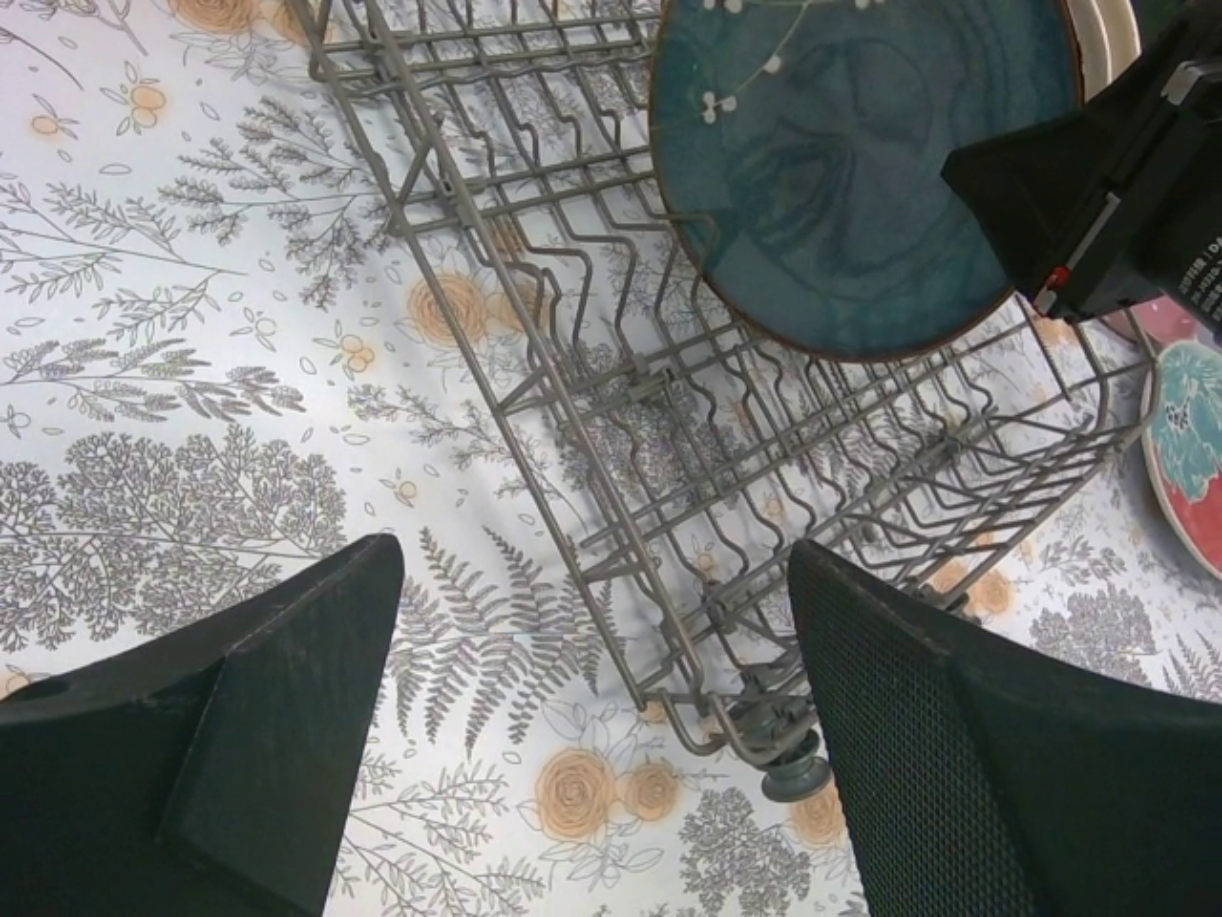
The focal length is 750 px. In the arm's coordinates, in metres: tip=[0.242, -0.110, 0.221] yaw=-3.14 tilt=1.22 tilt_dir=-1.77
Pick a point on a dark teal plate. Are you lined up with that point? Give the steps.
Dark teal plate: at (808, 123)
Going straight down, the gripper lands at: (365, 627)
Gap right in the image ≈ 0.152 m
Gap up in the image ≈ 0.229 m
Image right, in the arm's axes = (cos(yaw), sin(yaw)) = (cos(-3.14), sin(-3.14)) = (-1.000, -0.002)
Image up, in the arm's axes = (-sin(yaw), cos(yaw)) = (0.002, -1.000)
Move = gap right * image right + gap up * image up = 0.152 * (-1.000, -0.002) + 0.229 * (0.002, -1.000) = (-0.152, -0.229) m
New position = tip + move = (0.242, -0.110) + (-0.152, -0.229) = (0.090, -0.339) m
Distance to move = sqrt((-0.152)^2 + (-0.229)^2) = 0.275 m
Lined up (within 0.02 m)? 0.275 >= 0.02, so no
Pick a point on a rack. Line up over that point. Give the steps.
Rack: at (711, 444)
Going straight down, the gripper lands at: (365, 627)
Gap right in the image ≈ 0.179 m
Gap up in the image ≈ 0.110 m
Image right, in the arm's axes = (cos(yaw), sin(yaw)) = (cos(-3.14), sin(-3.14)) = (-1.000, -0.002)
Image up, in the arm's axes = (-sin(yaw), cos(yaw)) = (0.002, -1.000)
Move = gap right * image right + gap up * image up = 0.179 * (-1.000, -0.002) + 0.110 * (0.002, -1.000) = (-0.179, -0.110) m
New position = tip + move = (0.242, -0.110) + (-0.179, -0.110) = (0.063, -0.220) m
Distance to move = sqrt((-0.179)^2 + (-0.110)^2) = 0.210 m
Lined up already (within 0.02 m)? 0.210 >= 0.02, so no
